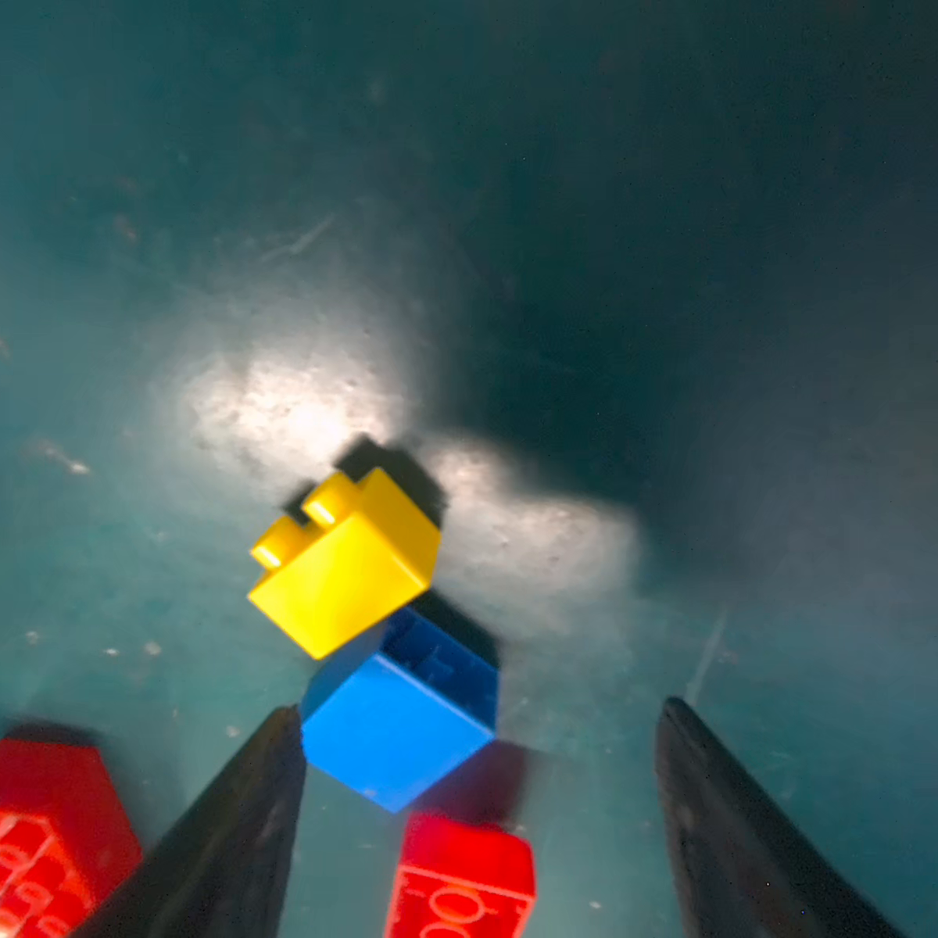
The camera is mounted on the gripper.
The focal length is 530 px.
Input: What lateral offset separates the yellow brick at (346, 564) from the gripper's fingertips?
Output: left 2.1 centimeters
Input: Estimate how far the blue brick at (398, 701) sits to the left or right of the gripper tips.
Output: left 1.3 centimeters
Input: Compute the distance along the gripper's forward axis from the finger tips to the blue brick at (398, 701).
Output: 1.3 centimeters
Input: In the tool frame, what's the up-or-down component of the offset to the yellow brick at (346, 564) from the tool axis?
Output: up 2.4 centimeters
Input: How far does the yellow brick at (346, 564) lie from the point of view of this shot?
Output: 9.8 centimeters
